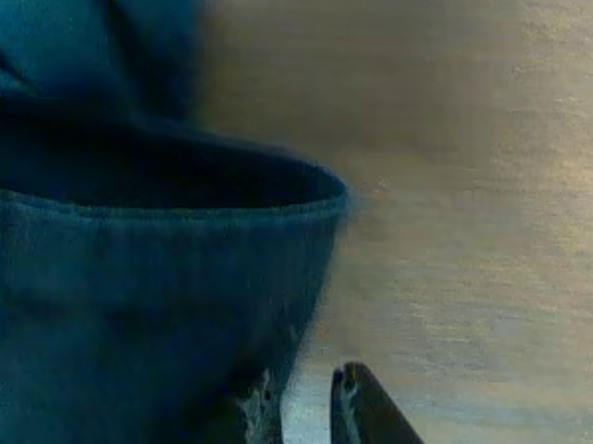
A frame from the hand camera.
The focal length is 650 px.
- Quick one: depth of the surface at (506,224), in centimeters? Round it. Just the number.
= 15
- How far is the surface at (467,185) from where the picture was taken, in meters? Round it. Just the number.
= 0.15
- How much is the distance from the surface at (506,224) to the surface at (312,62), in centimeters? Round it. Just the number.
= 6
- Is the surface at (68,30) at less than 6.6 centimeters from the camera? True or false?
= false
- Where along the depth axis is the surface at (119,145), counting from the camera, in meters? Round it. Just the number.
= 0.14
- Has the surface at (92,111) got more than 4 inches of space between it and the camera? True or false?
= true
